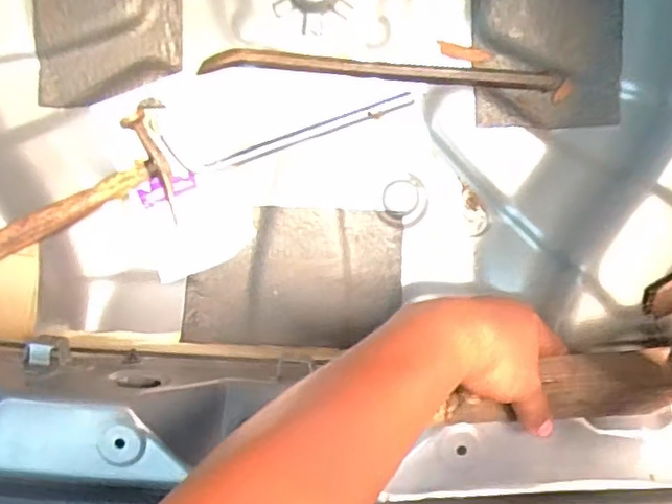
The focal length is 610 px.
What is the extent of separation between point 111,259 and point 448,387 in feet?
1.297

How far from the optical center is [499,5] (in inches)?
24.57

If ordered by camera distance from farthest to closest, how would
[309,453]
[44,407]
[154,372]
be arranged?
[154,372] > [44,407] > [309,453]

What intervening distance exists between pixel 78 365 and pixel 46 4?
35.6 cm

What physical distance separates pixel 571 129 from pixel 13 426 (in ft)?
1.937

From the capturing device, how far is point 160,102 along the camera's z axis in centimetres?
62.0

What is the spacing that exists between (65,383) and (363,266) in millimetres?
316

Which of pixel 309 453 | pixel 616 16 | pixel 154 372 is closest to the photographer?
pixel 309 453

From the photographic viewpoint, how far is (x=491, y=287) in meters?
0.648

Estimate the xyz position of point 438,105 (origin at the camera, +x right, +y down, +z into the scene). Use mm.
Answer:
(106, -152, 638)

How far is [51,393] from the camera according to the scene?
1.573 feet

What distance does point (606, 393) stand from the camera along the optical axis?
455mm

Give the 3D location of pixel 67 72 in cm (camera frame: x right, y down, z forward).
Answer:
(-27.4, -18.3, 61.7)

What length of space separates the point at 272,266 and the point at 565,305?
0.303 m

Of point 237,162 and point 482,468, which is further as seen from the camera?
point 237,162

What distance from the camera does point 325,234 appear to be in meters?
0.656

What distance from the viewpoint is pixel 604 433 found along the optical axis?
0.486m

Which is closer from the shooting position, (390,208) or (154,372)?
(154,372)

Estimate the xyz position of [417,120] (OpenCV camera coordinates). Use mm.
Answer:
(85, -137, 644)

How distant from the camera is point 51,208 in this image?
1.865ft

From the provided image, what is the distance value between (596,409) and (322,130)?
1.225ft

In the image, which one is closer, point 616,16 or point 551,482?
point 551,482

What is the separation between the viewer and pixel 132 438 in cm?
47.7
